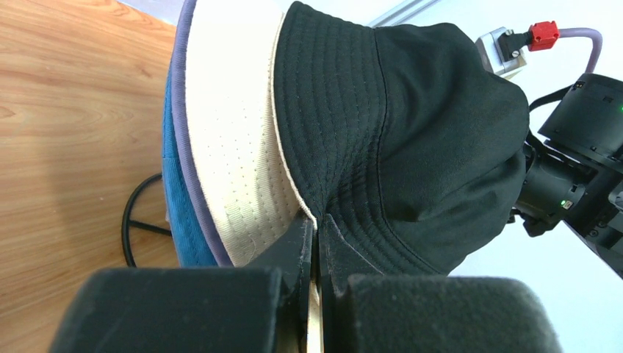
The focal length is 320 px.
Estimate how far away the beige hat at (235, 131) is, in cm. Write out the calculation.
True size ≈ 3.3 cm
Edges: (189, 135), (275, 128)
Size in pixels = √((275 − 189)² + (135 − 128)²) = 86 px
Distance from the camera = focal length × true size / size in pixels = 320 × 3.3 / 86 = 12.3 cm
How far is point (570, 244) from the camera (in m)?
0.64
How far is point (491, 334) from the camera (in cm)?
3.1
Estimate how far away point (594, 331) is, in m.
0.64
